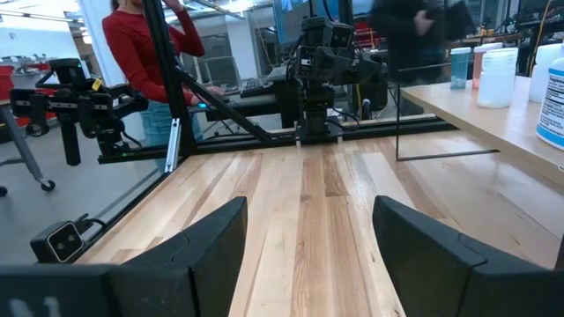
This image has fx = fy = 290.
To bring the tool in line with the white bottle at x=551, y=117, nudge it right.
